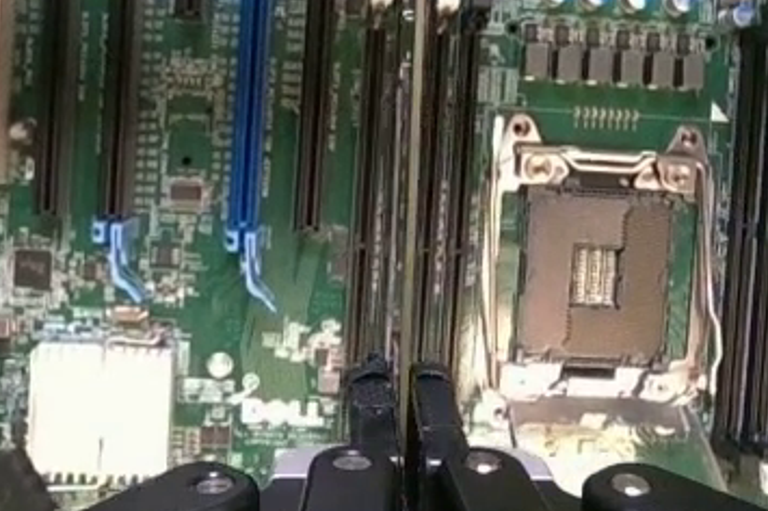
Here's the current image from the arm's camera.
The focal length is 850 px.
Question: Suppose a robot drags the green motherboard at pixel (182, 234) a little to the right. Relative to the image, is that away from the centre or toward the centre?
Answer: toward the centre

Question: Someone sees this photo reflected in a mirror. Which half, left or right, should they look at to find the open CPU socket?
Answer: left

Question: If the open CPU socket were pushed to the right in the image, would it end up nearer the photo's centre?
Answer: no

